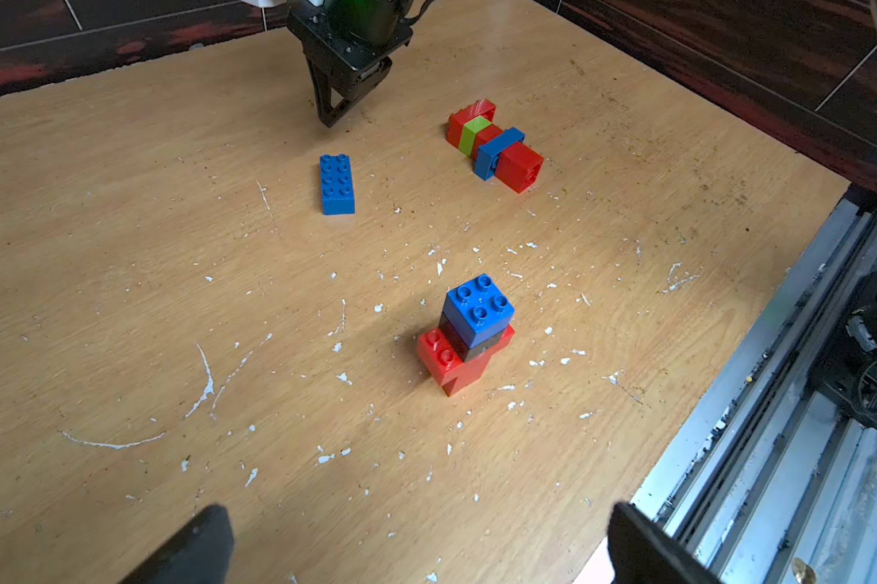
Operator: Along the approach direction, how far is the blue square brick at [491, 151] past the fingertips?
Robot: Approx. 39.0 centimeters.
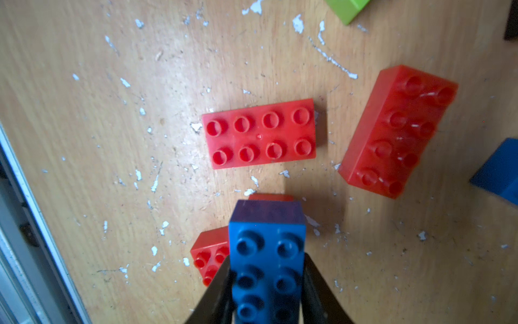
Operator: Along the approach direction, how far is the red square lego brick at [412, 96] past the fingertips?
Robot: Approx. 3.0 centimeters.
